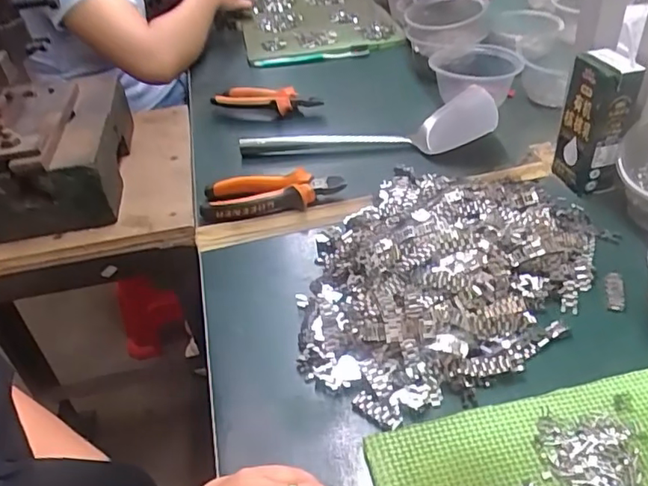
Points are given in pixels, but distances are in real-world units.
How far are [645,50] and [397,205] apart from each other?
0.271 m

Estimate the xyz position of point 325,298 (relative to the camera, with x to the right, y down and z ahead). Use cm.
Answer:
(0.1, 4.8, 47.8)

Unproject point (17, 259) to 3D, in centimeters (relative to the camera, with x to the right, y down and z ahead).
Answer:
(-33.5, 1.8, 62.3)

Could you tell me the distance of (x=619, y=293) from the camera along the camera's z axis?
1.547 ft

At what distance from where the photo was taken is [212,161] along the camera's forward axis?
0.750 m

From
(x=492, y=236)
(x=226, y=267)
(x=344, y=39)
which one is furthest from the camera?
(x=344, y=39)

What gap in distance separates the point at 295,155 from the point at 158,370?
0.875 meters

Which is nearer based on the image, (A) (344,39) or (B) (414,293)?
(B) (414,293)

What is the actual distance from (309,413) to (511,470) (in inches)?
5.68

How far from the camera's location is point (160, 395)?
54.26 inches

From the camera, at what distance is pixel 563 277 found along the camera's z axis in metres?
0.476

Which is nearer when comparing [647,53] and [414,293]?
[414,293]

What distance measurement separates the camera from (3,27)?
0.590m

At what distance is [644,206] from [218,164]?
50.3 centimetres

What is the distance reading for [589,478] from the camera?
342mm

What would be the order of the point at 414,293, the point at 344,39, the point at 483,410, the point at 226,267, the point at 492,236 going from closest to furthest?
the point at 483,410, the point at 414,293, the point at 492,236, the point at 226,267, the point at 344,39

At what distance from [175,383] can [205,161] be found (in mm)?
789

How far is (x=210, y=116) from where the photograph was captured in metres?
0.843

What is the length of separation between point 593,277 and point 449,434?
217 mm

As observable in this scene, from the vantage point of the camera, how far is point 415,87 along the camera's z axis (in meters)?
0.909

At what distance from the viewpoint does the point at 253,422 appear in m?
0.405

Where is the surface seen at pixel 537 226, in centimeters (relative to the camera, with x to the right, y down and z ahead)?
(19.6, -1.5, 50.5)

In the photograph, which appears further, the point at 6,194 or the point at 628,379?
the point at 6,194
